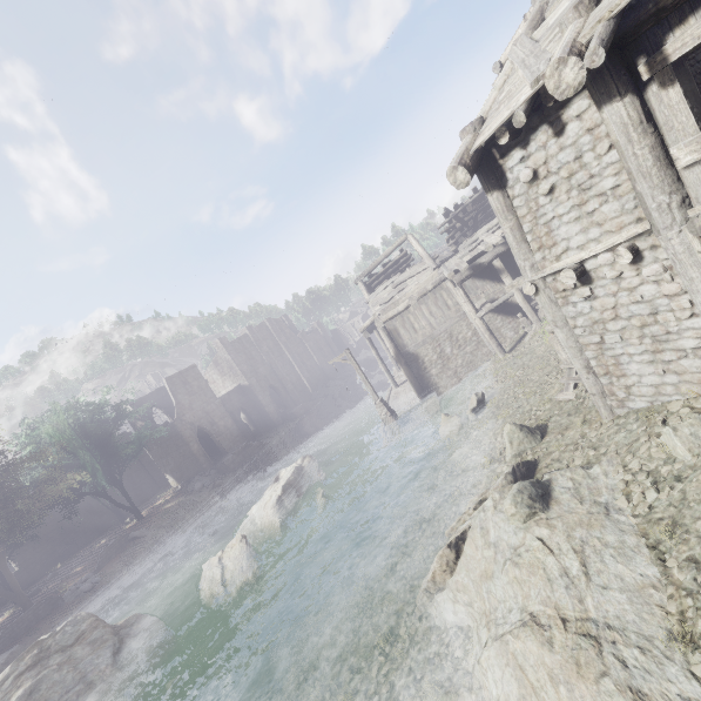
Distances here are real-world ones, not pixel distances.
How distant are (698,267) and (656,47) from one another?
3.07m

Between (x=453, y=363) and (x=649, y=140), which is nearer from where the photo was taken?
(x=649, y=140)

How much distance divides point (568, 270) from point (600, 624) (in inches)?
219

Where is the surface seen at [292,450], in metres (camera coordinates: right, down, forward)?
(-5.29, 9.14, 34.42)

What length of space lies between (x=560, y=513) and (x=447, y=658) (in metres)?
3.25

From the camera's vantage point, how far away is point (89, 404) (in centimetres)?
3058

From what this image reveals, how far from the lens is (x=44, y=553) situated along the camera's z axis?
114ft

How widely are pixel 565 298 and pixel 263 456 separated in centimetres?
3344

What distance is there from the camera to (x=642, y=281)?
6.44 meters

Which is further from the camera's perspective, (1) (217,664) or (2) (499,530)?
(1) (217,664)

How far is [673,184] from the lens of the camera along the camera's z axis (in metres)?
5.48

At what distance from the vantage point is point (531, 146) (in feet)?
22.7

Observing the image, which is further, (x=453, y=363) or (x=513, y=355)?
(x=453, y=363)

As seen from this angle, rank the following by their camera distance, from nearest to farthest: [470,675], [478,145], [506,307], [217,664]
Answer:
[470,675]
[478,145]
[217,664]
[506,307]

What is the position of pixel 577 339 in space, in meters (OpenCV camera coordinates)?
(4.85, -0.22, 8.07)

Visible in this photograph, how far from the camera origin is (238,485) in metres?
31.2

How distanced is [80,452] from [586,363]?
111 feet

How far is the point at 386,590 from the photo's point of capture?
9748mm

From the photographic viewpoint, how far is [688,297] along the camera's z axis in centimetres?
601

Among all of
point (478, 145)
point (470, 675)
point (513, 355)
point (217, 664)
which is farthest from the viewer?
point (513, 355)

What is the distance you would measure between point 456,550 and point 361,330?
21.6 m

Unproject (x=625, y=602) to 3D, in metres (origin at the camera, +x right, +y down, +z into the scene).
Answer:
(3.56, 3.27, 4.92)

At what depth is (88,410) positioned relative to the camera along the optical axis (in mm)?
30533
